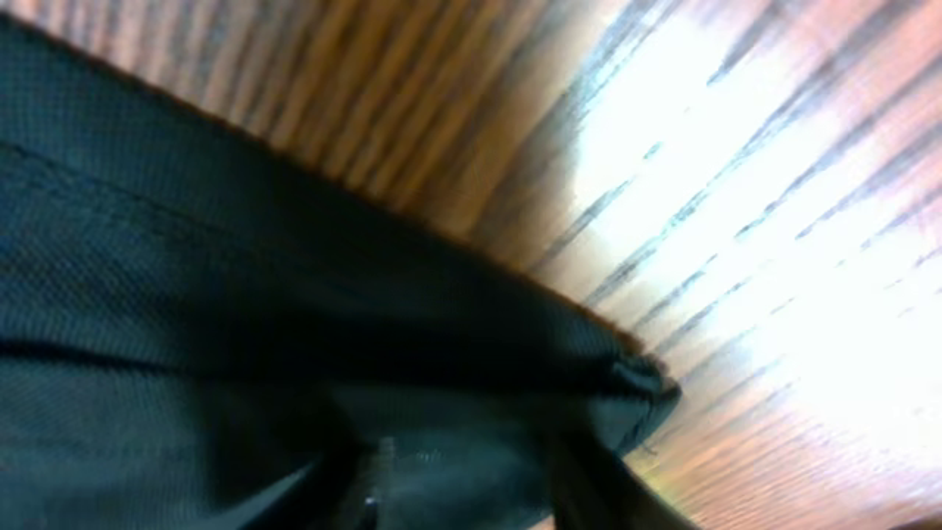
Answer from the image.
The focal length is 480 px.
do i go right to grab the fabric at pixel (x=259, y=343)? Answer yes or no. no
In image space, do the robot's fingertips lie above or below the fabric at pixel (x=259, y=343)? below
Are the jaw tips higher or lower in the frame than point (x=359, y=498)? higher
